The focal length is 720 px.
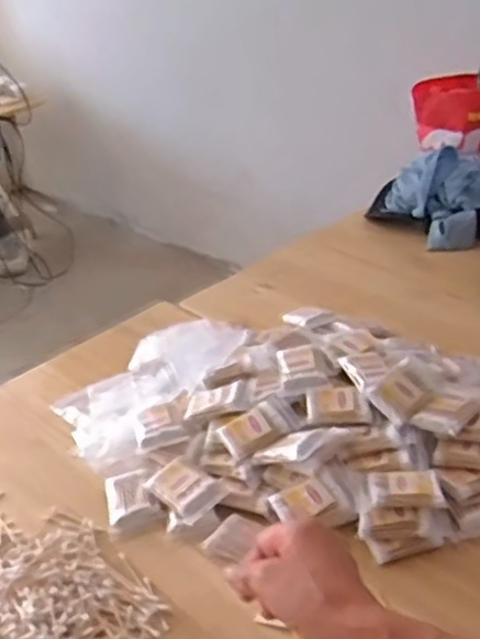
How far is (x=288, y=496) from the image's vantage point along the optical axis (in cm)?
76.9

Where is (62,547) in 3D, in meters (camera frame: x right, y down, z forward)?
(-0.196, 0.252, 0.785)

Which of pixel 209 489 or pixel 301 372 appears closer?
pixel 209 489

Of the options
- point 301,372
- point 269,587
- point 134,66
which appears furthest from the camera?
point 134,66

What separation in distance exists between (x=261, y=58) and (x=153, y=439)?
1535 mm

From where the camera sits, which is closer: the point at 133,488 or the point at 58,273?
the point at 133,488

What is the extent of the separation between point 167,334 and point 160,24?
5.130 ft

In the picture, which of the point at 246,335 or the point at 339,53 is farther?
the point at 339,53

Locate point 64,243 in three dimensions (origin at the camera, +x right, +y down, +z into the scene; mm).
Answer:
(-602, -257, 2514)

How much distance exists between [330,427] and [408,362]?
0.12 metres

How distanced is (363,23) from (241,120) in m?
0.62

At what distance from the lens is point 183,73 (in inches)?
95.42

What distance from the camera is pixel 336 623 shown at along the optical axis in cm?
39.5

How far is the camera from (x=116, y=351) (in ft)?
3.71

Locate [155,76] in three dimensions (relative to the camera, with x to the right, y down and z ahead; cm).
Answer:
(-28.8, -82.5, 254.0)

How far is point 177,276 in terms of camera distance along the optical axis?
2.33 metres

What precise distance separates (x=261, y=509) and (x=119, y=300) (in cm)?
161.8

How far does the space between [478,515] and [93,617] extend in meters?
0.41

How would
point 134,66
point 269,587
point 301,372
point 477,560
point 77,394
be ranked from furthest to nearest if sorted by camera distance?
point 134,66 → point 77,394 → point 301,372 → point 477,560 → point 269,587

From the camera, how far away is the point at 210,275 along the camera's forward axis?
2283 mm

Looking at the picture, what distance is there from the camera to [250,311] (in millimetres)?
1225

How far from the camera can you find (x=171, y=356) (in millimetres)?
1084

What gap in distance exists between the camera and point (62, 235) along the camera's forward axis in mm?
2529
